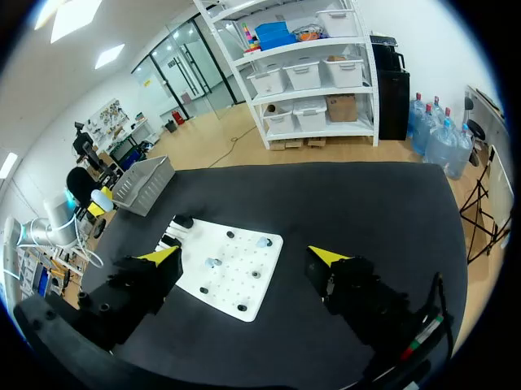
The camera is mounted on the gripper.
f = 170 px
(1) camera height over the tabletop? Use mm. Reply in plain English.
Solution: The camera is at 272 millimeters.
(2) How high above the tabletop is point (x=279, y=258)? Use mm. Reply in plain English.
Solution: It's 0 millimeters up.
